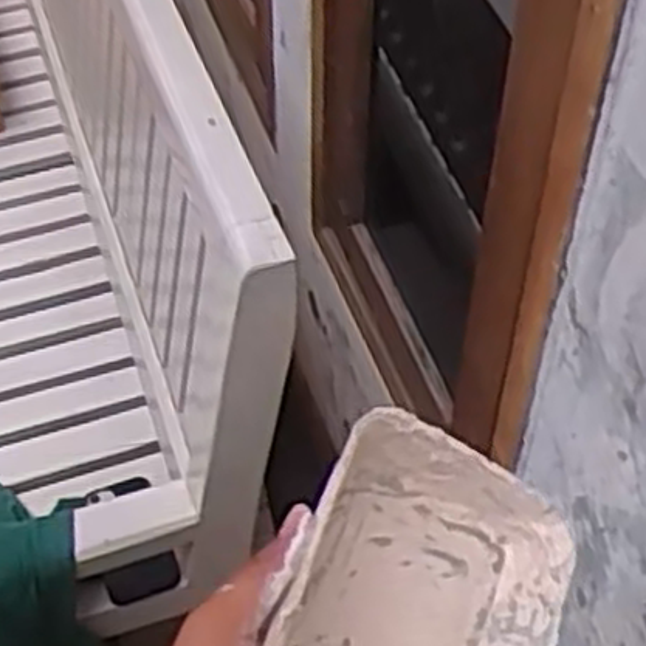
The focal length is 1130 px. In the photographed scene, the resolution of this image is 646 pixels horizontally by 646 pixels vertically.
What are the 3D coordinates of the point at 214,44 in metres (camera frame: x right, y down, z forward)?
(-0.167, -0.429, 1.714)

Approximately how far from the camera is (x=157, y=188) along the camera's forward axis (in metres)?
1.74

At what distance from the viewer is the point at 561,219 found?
2.219 feet

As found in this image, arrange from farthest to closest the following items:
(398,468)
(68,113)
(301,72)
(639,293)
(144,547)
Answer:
(68,113)
(301,72)
(144,547)
(639,293)
(398,468)

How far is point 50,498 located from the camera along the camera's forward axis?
1.30 meters

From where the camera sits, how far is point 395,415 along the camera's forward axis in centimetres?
47.9

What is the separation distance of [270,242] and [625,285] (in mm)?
331

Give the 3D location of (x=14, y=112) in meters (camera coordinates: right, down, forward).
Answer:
(-0.490, -0.335, 1.770)

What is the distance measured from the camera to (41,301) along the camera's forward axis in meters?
1.52

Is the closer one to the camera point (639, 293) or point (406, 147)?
point (639, 293)

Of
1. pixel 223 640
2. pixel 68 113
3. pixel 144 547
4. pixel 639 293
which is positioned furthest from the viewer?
pixel 68 113

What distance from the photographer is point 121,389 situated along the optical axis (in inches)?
55.40

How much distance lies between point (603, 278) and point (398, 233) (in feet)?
4.49

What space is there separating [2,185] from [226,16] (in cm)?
41.6

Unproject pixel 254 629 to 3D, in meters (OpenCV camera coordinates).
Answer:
(-0.027, 0.121, 0.452)

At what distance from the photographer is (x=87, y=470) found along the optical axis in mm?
1318

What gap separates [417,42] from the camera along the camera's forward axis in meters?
1.66

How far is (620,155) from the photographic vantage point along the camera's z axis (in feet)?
1.97

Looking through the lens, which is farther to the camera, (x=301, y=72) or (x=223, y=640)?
(x=301, y=72)

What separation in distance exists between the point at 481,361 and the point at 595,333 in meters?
0.23

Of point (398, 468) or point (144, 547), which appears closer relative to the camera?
point (398, 468)

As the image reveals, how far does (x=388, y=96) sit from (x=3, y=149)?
0.61 meters

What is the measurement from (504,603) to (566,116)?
0.28m
